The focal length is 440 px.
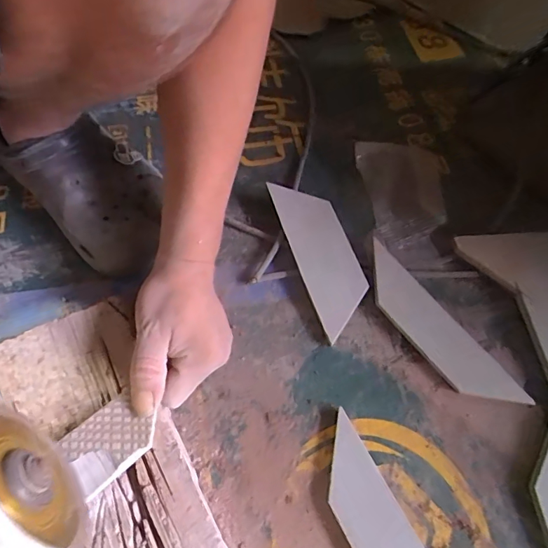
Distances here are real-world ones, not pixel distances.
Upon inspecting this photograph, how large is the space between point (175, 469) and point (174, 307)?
0.112 m

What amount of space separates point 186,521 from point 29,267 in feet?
0.951

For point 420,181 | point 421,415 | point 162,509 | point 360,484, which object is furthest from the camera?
point 420,181

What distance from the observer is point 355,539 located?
325 mm

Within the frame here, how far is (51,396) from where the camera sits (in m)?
0.331

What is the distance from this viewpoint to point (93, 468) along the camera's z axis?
299mm

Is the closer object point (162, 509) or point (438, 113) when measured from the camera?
point (162, 509)

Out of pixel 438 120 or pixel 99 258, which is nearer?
pixel 99 258

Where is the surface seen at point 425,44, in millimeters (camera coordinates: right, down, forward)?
(213, -323, 620)

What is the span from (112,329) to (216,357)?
92mm

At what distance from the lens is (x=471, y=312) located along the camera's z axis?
426 millimetres

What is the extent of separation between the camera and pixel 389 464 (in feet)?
1.171

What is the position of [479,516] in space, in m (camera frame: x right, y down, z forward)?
(0.157, 0.185, 0.341)

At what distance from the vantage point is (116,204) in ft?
1.388

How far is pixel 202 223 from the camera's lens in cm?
34.8

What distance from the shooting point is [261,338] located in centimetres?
40.5

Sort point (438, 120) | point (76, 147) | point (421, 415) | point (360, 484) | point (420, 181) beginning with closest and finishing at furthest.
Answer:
point (360, 484) → point (421, 415) → point (76, 147) → point (420, 181) → point (438, 120)

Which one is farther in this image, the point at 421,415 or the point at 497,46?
the point at 497,46

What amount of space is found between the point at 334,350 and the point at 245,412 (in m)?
0.097

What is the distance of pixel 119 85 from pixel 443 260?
1.095 feet

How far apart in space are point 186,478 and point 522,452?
0.274 m

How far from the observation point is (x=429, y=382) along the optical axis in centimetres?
39.0

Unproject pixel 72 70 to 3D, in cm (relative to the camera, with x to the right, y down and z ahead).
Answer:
(-11.1, -11.2, 24.0)
